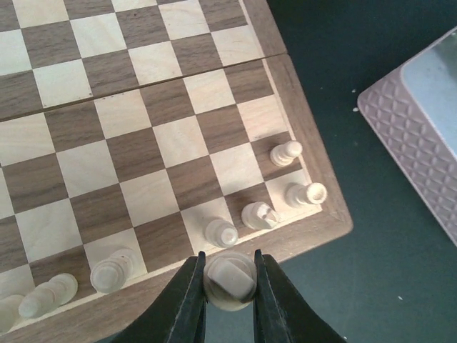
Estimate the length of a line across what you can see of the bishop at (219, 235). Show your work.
Actual size ≈ 1.5 cm
Edges: (215, 245), (227, 221)
Size in pixels = √((227 - 215)² + (245 - 221)²) = 27 px
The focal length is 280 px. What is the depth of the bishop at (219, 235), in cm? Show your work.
Depth = focal length · actual size / size in pixels = 280 · 1.5 / 27 = 15.6 cm
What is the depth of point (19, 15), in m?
0.18
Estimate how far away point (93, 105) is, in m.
0.18
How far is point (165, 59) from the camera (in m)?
0.20
